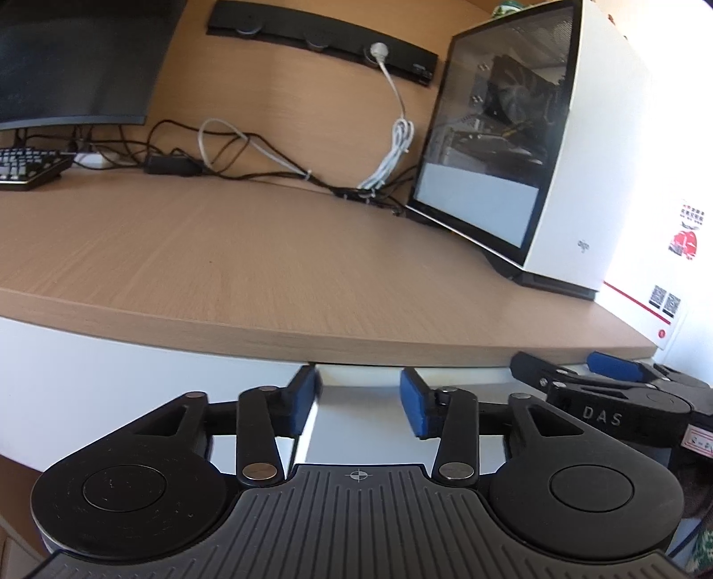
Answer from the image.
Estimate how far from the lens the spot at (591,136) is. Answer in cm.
~31.3 cm

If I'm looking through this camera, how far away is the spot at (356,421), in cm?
~15.0 cm

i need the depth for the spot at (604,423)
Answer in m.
~0.123 m

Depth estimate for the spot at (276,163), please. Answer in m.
~0.629 m

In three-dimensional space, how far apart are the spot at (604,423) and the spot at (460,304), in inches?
~5.9 in

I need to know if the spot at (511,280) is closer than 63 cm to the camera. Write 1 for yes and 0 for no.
1

